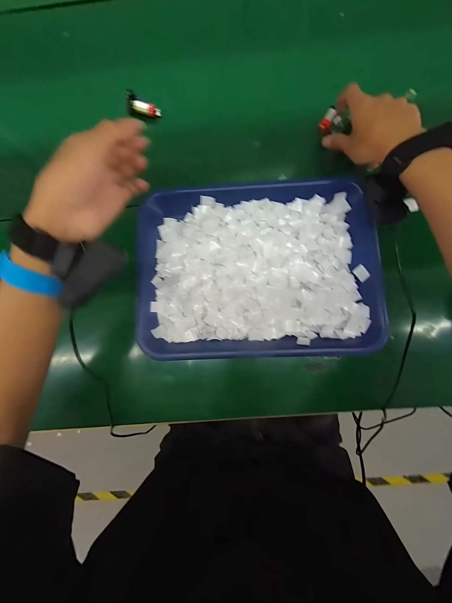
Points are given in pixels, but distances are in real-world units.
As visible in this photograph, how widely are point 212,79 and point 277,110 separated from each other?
0.467 ft

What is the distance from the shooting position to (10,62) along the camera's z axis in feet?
1.711

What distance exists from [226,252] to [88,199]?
18.5 cm

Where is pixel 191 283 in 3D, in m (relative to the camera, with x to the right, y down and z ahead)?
(-0.051, -0.027, 0.336)

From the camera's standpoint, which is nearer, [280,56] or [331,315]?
[331,315]

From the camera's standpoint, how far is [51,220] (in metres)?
0.198

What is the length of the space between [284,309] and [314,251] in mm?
96

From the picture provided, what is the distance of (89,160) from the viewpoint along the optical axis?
200 millimetres

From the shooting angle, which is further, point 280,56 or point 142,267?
point 280,56

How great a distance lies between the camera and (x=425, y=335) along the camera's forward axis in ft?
1.101

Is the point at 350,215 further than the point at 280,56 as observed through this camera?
No

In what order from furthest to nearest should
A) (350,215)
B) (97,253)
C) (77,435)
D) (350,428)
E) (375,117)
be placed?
(350,428)
(77,435)
(350,215)
(375,117)
(97,253)

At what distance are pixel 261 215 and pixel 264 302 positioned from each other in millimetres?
135

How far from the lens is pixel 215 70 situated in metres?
0.440

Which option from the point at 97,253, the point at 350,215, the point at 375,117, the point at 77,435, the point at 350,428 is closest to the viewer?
the point at 97,253

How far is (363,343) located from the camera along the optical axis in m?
0.299

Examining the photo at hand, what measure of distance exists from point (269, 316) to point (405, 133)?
27.1cm

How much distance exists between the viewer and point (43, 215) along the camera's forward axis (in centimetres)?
19.5

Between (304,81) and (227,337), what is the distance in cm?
52.7

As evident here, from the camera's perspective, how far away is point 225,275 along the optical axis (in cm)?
33.4

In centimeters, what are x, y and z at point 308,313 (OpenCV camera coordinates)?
(11.7, 1.7, 31.8)

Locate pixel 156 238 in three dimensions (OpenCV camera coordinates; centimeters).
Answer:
(-10.7, -9.7, 34.7)

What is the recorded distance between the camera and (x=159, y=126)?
44.9cm
